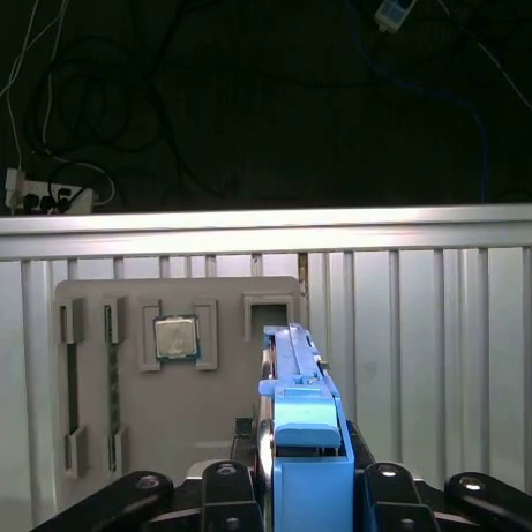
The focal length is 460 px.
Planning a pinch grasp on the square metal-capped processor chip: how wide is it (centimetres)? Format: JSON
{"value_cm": 3.4}

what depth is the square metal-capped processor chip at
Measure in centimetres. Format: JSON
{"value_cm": 37.4}

